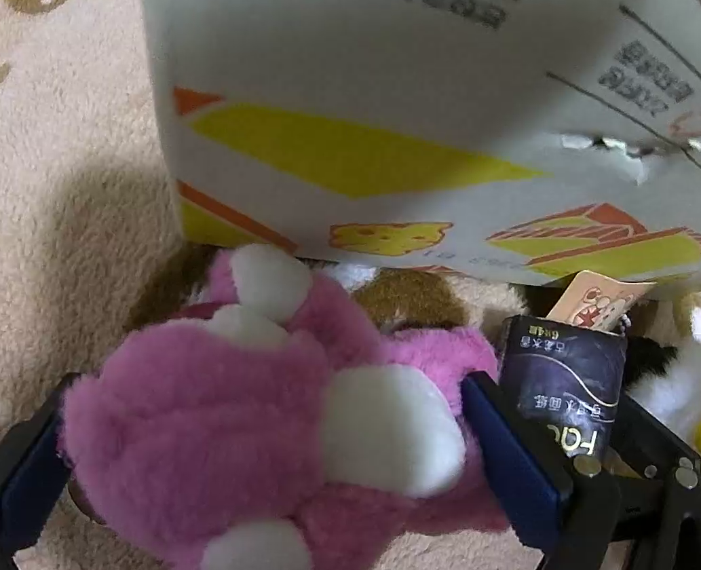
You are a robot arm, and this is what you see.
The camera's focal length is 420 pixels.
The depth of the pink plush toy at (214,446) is 6.4 centimeters.
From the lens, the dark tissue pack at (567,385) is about 11.3 centimeters away.
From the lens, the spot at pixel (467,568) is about 11.7 centimeters away.
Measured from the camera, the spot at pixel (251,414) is 7.0 centimeters away.
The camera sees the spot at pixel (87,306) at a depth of 10.0 centimeters.
